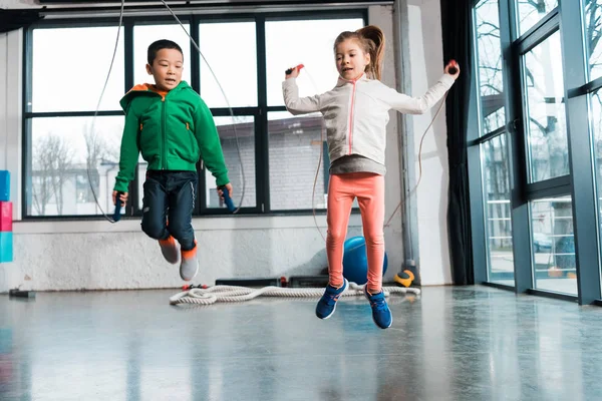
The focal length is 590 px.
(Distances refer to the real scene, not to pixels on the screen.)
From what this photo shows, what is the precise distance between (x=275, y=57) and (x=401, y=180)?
6.49 ft

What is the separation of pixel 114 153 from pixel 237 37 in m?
1.89

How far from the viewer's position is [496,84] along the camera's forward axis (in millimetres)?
5332

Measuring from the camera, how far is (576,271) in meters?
3.93

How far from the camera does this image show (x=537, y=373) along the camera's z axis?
202 centimetres

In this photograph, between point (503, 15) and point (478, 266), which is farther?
point (478, 266)

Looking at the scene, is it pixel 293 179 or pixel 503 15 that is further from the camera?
pixel 293 179

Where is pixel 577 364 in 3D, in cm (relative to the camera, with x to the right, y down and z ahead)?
(101, 60, 214)

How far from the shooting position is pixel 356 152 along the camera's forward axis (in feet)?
8.08

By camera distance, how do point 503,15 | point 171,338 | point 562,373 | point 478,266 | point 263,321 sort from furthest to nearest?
point 478,266 > point 503,15 > point 263,321 > point 171,338 > point 562,373

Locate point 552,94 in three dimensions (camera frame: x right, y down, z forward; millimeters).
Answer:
(1858, -782, 4340)

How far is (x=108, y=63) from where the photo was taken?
6688mm

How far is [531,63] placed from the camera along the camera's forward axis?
4660 mm

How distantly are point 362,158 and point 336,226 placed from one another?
31 cm

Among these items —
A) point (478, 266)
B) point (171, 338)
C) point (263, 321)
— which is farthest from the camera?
point (478, 266)

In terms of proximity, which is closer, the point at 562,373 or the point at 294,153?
the point at 562,373

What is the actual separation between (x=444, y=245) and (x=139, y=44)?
13.1 ft

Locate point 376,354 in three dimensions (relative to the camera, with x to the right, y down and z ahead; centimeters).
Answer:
(31, 63, 240)

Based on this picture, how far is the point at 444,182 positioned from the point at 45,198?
4333mm

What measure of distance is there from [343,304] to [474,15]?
337 centimetres

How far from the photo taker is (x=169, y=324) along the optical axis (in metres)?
3.45

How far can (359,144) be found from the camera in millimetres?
2475

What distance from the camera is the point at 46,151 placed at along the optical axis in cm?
655
